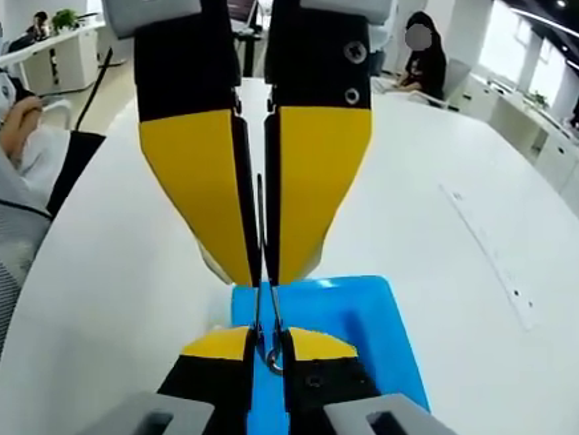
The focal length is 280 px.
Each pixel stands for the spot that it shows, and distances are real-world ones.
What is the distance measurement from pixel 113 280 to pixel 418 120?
2.489 ft

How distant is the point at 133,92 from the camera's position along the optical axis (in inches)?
94.45

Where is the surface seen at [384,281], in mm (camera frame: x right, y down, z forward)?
(76, 51, 212)

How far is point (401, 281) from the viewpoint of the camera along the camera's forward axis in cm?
28.2

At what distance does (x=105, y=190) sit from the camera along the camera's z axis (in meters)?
0.31

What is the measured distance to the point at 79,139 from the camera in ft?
2.33

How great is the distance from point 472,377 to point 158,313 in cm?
30.4

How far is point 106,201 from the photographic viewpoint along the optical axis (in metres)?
0.29

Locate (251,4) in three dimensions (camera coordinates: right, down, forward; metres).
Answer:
(-0.103, -0.626, 0.651)

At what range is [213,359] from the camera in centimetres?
7.9

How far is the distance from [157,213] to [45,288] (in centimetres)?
15.6

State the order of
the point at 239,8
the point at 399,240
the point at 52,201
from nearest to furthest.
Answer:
1. the point at 399,240
2. the point at 52,201
3. the point at 239,8

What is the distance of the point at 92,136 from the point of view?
74.9 cm

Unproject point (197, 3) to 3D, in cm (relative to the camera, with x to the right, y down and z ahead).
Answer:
(-1.9, -4.6, 4.5)

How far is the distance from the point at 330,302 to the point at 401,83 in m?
2.13

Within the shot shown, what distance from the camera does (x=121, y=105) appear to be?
213.7cm

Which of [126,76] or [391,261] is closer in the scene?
[391,261]

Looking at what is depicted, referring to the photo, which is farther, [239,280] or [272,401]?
[272,401]

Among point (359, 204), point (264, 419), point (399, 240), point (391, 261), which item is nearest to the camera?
point (264, 419)

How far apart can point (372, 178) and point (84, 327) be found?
16.25 inches

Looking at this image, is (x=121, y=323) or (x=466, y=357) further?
(x=466, y=357)

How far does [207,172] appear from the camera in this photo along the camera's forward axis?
0.06 metres

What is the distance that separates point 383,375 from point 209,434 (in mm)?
184
